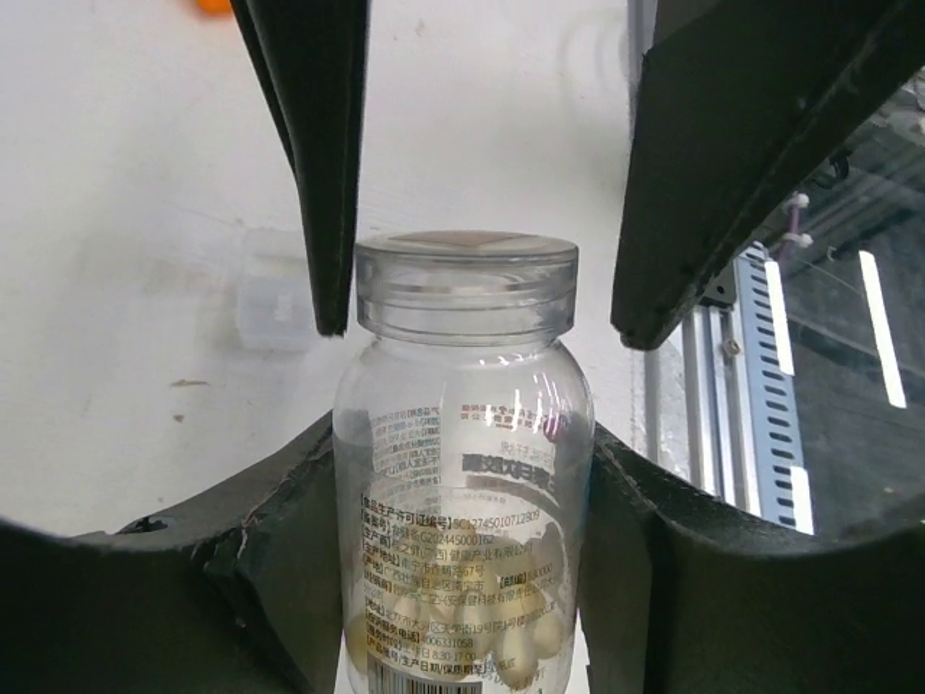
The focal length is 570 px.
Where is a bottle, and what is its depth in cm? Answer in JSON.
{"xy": [464, 415], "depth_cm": 9.3}
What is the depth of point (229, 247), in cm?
28.5
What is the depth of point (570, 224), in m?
0.367
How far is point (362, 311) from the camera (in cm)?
10.0
